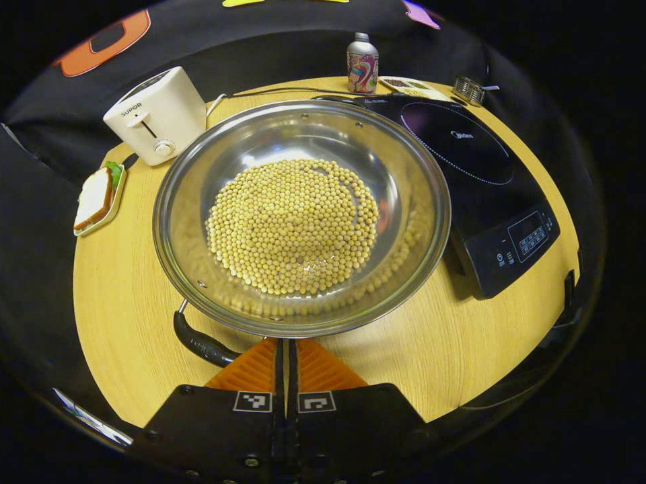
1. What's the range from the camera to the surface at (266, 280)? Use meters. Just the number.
0.195
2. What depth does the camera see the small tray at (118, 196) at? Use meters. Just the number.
0.235
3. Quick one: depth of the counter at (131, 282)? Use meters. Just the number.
0.196
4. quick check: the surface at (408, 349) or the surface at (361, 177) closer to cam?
surface at (408, 349)
